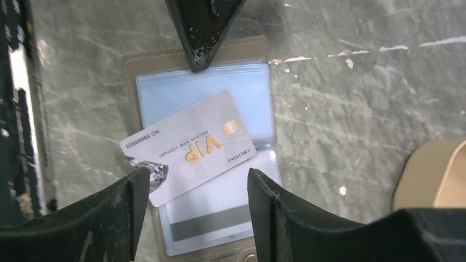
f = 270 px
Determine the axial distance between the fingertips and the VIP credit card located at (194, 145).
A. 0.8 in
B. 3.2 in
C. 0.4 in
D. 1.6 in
D.
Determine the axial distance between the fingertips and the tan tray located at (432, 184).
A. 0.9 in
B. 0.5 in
A.
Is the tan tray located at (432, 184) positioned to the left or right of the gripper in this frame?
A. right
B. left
A.
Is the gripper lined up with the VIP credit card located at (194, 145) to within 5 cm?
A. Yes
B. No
A.
